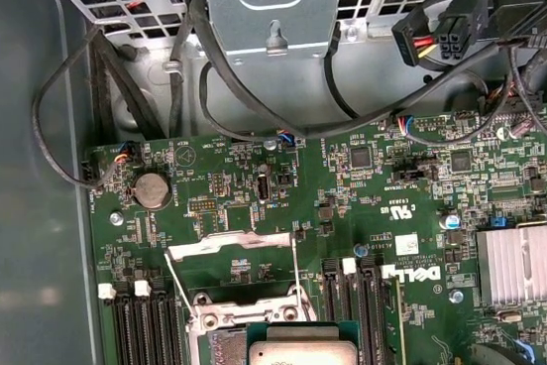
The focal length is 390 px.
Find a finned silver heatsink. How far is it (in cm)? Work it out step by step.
Position in the image: (521, 260)
Opposite edges: (519, 228), (526, 299)
Apparent size = √((526 - 519)² + (299 - 228)²) = 71 px
Physical size ≈ 4.0 cm
Distance from the camera = focal length · physical size / apparent size = 390 · 4.0 / 71 = 22.0 cm
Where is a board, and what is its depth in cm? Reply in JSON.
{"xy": [343, 190], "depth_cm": 22.9}
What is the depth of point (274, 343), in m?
0.148
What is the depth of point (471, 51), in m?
0.223
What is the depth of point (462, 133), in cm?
22.8
